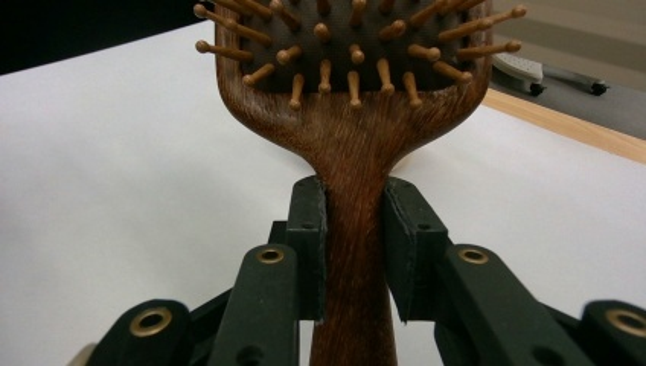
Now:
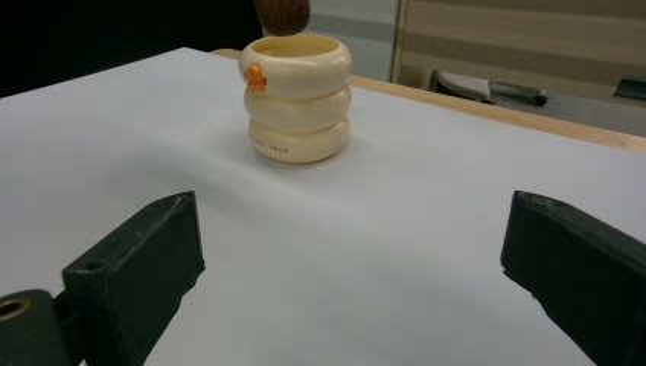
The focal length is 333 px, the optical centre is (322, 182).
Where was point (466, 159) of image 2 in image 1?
[543, 187]
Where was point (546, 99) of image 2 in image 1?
[605, 89]
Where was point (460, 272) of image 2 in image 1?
hidden
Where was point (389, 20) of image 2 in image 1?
out of view
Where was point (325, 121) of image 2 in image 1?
hidden
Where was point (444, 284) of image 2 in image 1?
hidden
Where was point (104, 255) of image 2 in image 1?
on the gripper
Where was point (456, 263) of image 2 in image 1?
hidden
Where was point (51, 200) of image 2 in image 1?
[111, 192]
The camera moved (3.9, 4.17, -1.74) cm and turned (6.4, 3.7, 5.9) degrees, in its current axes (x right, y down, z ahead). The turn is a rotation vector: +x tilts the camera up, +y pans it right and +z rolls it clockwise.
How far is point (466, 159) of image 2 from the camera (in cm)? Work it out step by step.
Match in image 1: (543, 187)
Lens distortion: small
With the camera's turn undone = (543, 187) rotated by (-6.4, -3.7, -5.9) degrees = (515, 202)
Disparity in x = 515 - 466 = 49 px
Pixels from centre = 515 - 322 = 193 px
Depth = (focal length * move right - pixels from centre * move ahead) / disparity = (333 * 3.9 - 193 * (-1.74)) / 49 = (1298.7 - (-335.82)) / 49 = 1634.52 / 49 = 33.4 cm
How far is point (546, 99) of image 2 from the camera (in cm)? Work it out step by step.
Match in image 1: (605, 89)
Lens distortion: small
With the camera's turn undone = (605, 89) rotated by (-6.4, -3.7, -5.9) degrees = (555, 106)
Disparity in x = 555 - 546 = 9 px, too small to triangulate
Estimated depth ≈ 186.0 cm
